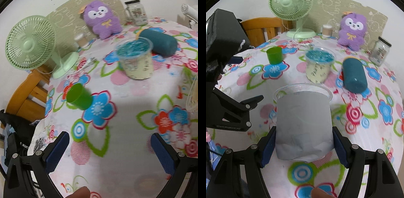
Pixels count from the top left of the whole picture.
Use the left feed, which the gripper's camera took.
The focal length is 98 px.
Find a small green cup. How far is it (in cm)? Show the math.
Position in the image: (79, 98)
Edges: (74, 106), (85, 88)
Apparent size = √((85 − 74)² + (106 − 88)²) = 21 px
Real size ≈ 4.7 cm
Depth = focal length × real size / apparent size = 98 × 4.7 / 21 = 21.9 cm
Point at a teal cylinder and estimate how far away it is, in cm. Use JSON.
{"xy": [157, 42], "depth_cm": 17.9}
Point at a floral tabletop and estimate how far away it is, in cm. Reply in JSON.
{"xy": [124, 114], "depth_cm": 18.7}
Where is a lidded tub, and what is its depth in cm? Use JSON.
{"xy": [136, 60], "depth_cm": 15.1}
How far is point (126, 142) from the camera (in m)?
0.161
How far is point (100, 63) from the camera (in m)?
0.302
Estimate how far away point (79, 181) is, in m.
0.155
